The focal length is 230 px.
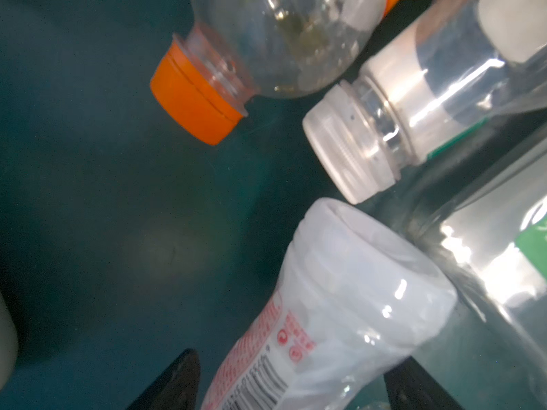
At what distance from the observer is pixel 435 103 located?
0.220 ft

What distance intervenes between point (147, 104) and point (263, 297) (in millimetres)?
119

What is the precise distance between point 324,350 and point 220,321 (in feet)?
0.311

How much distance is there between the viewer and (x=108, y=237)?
0.151 metres

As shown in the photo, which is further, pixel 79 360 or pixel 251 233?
pixel 79 360

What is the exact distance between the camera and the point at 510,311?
0.225 ft

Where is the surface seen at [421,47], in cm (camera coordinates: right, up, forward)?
(4.3, 4.2, 6.7)

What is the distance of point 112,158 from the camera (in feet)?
0.471

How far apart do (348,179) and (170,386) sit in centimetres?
8.4

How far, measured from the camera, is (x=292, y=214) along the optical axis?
0.120 meters

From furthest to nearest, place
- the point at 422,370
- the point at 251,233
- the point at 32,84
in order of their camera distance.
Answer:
the point at 32,84 → the point at 251,233 → the point at 422,370

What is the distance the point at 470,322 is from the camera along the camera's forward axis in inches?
4.11

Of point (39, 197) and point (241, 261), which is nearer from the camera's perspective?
point (241, 261)

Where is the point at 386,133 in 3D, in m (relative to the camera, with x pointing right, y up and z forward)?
(0.036, 0.021, 0.073)

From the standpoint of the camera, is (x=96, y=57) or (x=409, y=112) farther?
(x=96, y=57)

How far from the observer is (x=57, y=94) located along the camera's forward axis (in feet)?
0.484

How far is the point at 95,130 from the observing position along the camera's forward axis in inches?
5.67

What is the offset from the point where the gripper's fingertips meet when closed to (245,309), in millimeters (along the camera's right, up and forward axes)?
(-21, -1, 44)

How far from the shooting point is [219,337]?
0.460ft

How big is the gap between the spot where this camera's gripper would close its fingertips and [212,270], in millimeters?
65

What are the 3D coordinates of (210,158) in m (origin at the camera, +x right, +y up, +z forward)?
(-0.034, 0.023, 0.129)

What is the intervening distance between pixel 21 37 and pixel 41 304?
16.1 centimetres

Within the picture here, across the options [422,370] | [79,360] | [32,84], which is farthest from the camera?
[79,360]

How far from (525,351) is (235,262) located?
12.5cm

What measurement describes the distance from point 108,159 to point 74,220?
47 mm

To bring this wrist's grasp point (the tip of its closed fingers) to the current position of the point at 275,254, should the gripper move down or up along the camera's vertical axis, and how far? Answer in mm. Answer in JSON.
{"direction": "up", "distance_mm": 31}

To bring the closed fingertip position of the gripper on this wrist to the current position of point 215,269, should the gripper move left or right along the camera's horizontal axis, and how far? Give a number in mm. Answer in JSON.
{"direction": "left", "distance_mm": 39}
